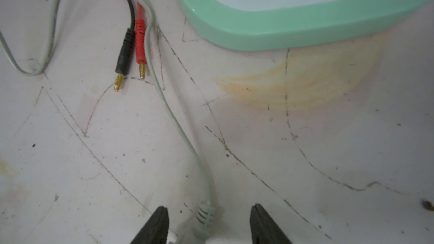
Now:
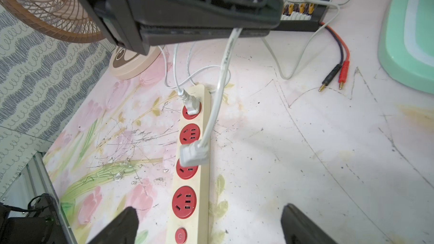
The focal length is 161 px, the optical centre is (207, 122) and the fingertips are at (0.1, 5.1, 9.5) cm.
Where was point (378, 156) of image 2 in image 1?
[215, 172]
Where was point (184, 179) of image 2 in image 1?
out of view
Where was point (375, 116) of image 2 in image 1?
[198, 108]
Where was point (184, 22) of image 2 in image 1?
out of view
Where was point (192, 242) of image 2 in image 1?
out of view
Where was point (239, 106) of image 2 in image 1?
[1, 166]
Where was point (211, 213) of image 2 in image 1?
out of view
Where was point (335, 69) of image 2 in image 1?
[127, 40]
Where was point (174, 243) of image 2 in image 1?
out of view
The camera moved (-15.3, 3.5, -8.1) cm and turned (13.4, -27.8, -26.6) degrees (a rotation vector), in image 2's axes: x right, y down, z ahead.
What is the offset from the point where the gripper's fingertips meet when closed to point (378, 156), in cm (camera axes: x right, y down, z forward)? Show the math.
Match in image 1: (215, 172)
Lens distortion: small
Without the rotation = (215, 172) rotated by (-13.4, 27.8, 26.6) degrees = (264, 245)
Disparity in x = 264 - 378 = -114 px
Pixels from centre = 264 - 207 = 57 px
Depth = (focal length × move right - pixels from centre × move ahead) / disparity = (161 × (-15.3) - 57 × (-8.1)) / (-114) = (-2463.3 - (-461.7)) / (-114) = -2001.6 / (-114) = 17.6 cm
Right of the camera = (x - centre x) × depth / focal length = (378 - 207) × 17.6 / 161 = 18.7 cm
Down from the camera = (y - centre y) × depth / focal length = (156 - 122) × 17.6 / 161 = 3.7 cm
Offset = (right, down, depth) - fingertips = (18.7, 3.7, 17.6) - (0.1, 5.1, 9.5) = (18.6, -1.4, 8.1) cm
Between the fingers? no
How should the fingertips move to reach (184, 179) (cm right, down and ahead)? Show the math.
Match in image 1: out of view, so can't triangulate
Estimated depth ≈ 22.9 cm
Right of the camera ≈ -3.3 cm
Down from the camera ≈ 7.6 cm
Offset = (right, down, depth) - fingertips = (-3.3, 7.6, 22.9) - (0.1, 5.1, 9.5) = (-3.4, 2.5, 13.4) cm
Between the fingers? no
